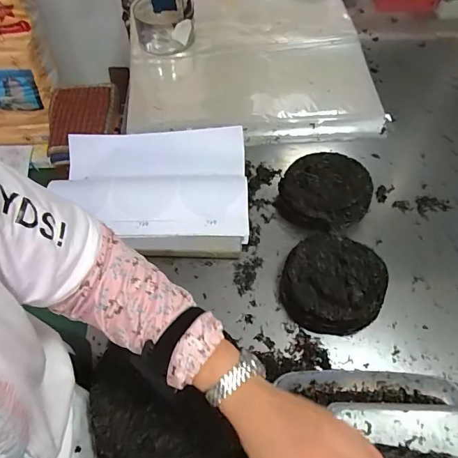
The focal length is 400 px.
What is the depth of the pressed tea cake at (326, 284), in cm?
85.0
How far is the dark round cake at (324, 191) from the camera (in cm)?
97.7
